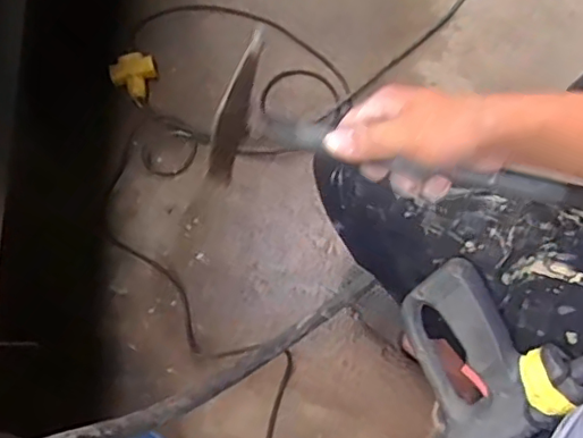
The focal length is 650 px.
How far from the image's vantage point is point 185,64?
1.284 m

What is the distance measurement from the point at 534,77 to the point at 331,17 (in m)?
0.414

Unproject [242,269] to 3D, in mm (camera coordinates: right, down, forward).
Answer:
(-80, 83, 1101)

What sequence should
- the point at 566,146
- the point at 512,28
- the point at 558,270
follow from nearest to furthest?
1. the point at 566,146
2. the point at 558,270
3. the point at 512,28

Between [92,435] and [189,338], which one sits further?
[189,338]

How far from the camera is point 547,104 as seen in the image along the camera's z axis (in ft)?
1.408

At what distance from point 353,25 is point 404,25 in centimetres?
11.5

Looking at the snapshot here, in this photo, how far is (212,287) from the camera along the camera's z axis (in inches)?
43.57

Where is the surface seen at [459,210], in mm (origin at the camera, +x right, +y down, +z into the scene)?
(157, -8, 592)

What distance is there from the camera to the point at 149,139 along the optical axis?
3.983 feet

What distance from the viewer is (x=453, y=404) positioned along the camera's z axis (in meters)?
0.599

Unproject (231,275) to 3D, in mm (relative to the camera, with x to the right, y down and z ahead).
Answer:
(-97, 93, 1103)

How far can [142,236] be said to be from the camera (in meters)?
1.139

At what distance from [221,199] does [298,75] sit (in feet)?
0.942

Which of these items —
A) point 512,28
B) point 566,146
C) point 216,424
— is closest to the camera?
point 566,146

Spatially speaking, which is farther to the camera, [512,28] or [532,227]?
[512,28]

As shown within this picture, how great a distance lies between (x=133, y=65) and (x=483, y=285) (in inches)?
35.95

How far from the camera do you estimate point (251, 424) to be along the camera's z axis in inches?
39.92

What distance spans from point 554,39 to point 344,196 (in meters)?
0.780

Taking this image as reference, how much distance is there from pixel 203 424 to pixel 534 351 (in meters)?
0.618

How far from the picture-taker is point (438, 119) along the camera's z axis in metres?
0.453

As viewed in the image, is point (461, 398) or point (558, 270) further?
point (461, 398)

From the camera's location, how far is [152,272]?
3.663ft
